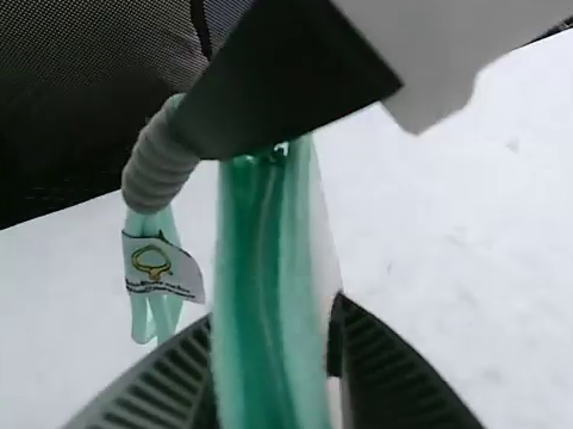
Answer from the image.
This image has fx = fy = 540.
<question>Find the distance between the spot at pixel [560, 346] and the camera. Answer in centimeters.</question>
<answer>32.6 centimeters</answer>
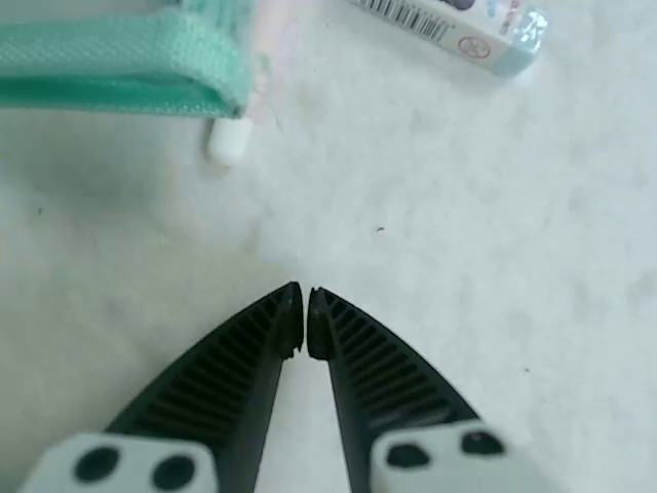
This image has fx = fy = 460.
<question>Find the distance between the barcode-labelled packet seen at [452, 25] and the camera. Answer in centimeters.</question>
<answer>17.0 centimeters</answer>
